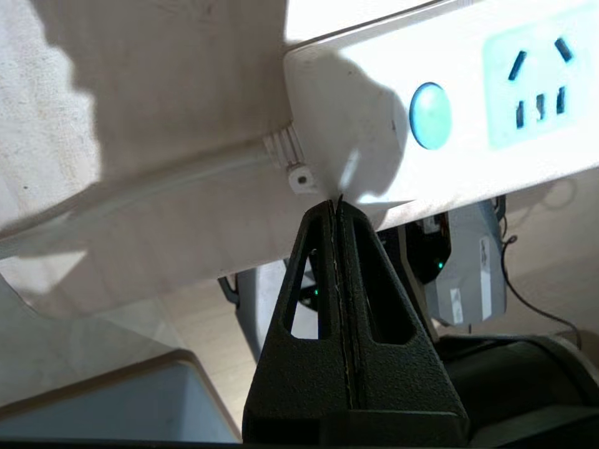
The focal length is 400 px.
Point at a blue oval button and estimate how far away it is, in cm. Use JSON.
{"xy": [429, 110], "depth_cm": 12.1}
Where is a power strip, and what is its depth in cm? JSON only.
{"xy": [465, 100], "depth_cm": 12.3}
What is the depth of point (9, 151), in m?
0.129
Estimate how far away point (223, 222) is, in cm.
15.3
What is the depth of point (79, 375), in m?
1.094
